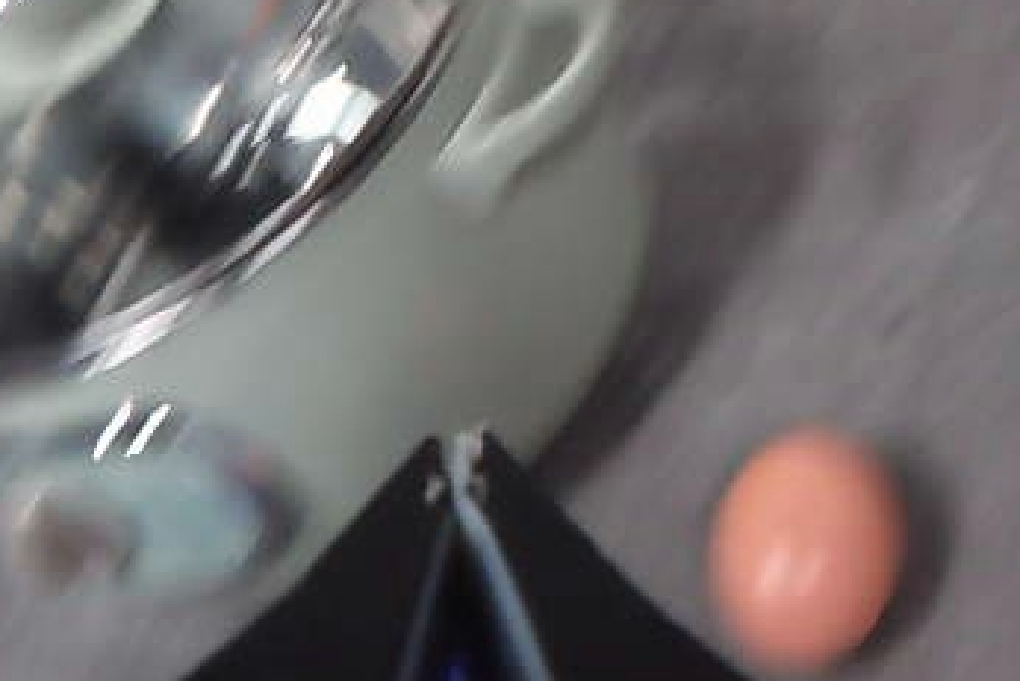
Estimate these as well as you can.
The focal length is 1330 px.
Does the egg seen at (812, 543) measure less than 100mm from side to side? Answer yes or no.
Answer: yes
Estimate how far from the lens the pot seen at (381, 263) is.
Answer: about 336mm
Estimate the distance between the camera and the egg seen at (812, 543).
Answer: about 314mm
What distance separates the egg seen at (812, 543) from the pot seen at (381, 263)?
Answer: about 124mm
